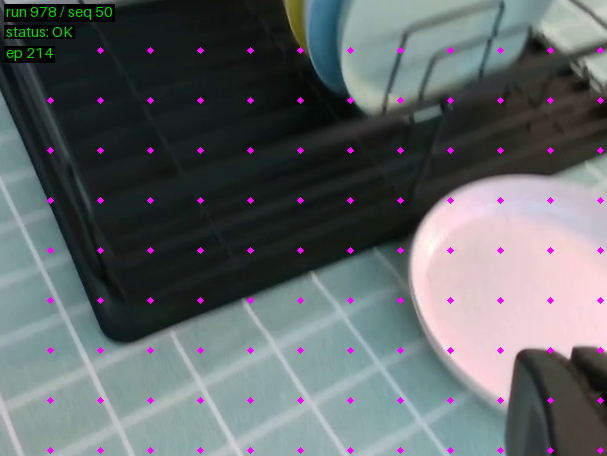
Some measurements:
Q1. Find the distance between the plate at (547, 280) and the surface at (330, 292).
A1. 5.7 in.

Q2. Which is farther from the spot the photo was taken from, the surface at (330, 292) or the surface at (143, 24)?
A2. The surface at (143, 24).

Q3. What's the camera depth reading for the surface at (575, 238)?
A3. 18.8 in.

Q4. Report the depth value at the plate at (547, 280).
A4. 17.9 in.

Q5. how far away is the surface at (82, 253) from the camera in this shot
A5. 16.0 in.

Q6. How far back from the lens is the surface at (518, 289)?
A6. 17.6 in.

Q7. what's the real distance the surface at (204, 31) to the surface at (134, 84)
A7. 3.4 in.

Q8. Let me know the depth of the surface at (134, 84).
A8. 20.7 in.

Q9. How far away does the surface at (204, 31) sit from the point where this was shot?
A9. 22.6 in.

